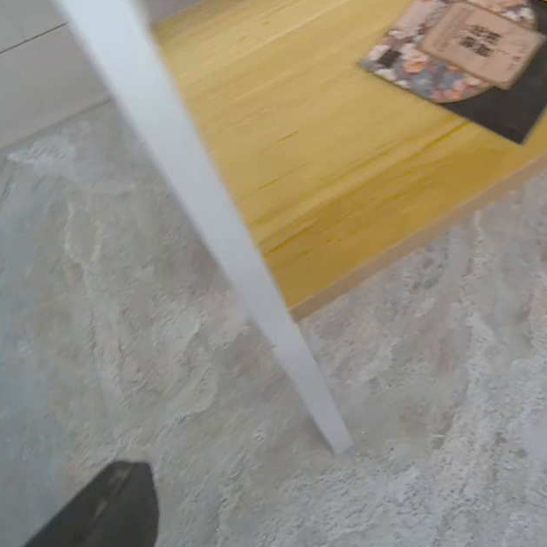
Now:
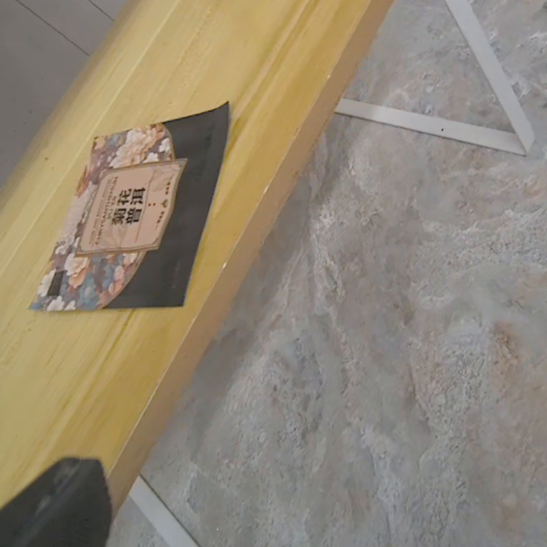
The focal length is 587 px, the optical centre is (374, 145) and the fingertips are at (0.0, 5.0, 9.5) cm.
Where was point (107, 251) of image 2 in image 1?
[450, 63]
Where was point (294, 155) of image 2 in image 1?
out of view
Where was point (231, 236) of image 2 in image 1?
out of view
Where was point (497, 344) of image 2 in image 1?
out of view
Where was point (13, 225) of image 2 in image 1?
out of view
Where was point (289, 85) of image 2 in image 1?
out of view
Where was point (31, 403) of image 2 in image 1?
[347, 132]
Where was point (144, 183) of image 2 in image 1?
[500, 31]
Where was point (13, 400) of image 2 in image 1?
[327, 121]
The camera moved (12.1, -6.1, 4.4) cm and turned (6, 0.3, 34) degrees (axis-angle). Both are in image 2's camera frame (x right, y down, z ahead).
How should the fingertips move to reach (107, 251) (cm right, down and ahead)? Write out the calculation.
Same point in image 1: (450, 63)
Lens distortion: small
Without the rotation = (450, 63) rotated by (-6, -0.3, -34) degrees = (406, 94)
Parallax in x = 406 − 107 = 299 px
Pixels from centre = 406 − 374 = 32 px
Depth = (focal length × move right − pixels from centre × move ahead) / parallax = (587 × 12.1 − 32 × 4.4) / 299 = (7102.7 − 140.8) / 299 = 6961.9 / 299 = 23.3 cm
Right of the camera ≈ -10.5 cm
Down from the camera ≈ 3.9 cm
Offset = (right, down, depth) − fingertips = (-10.5, 3.9, 23.3) − (0.0, 5.0, 9.5) = (-10.5, -1.1, 13.8) cm
Is that point where the fingertips would close? no
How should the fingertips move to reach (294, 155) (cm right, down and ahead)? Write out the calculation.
Same point in image 1: out of view, so can't triangulate
Estimated depth ≈ 20.6 cm
Right of the camera = (x − centre x) × depth / focal length = (294 − 374) × 20.6 / 587 = -2.8 cm
Down from the camera = (y − centre y) × depth / focal length = (155 − 145) × 20.6 / 587 = 0.4 cm
Offset = (right, down, depth) − fingertips = (-2.8, 0.4, 20.6) − (0.0, 5.0, 9.5) = (-2.8, -4.6, 11.1) cm
Is that point where the fingertips would close? no
